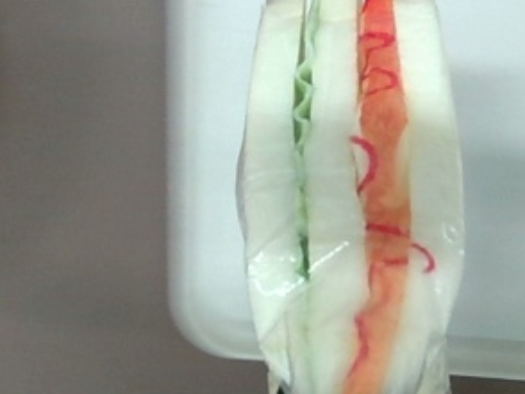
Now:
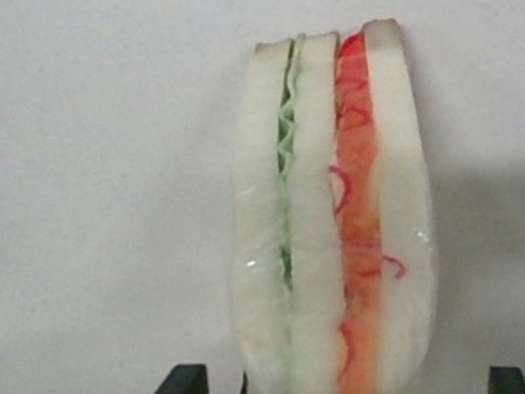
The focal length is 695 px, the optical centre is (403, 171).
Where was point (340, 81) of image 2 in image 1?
moved
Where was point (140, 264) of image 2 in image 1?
hidden
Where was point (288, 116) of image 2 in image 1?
moved
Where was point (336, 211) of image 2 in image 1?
moved
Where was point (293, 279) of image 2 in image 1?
moved
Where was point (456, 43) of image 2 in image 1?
out of view
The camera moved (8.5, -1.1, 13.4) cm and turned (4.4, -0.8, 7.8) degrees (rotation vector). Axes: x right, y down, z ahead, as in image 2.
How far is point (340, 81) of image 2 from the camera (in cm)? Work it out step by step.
In image 1: it moved, so can't triangulate
Depth ≈ 19.7 cm
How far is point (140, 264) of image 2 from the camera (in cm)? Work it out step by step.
In image 1: hidden, so can't triangulate
Depth ≈ 23.2 cm
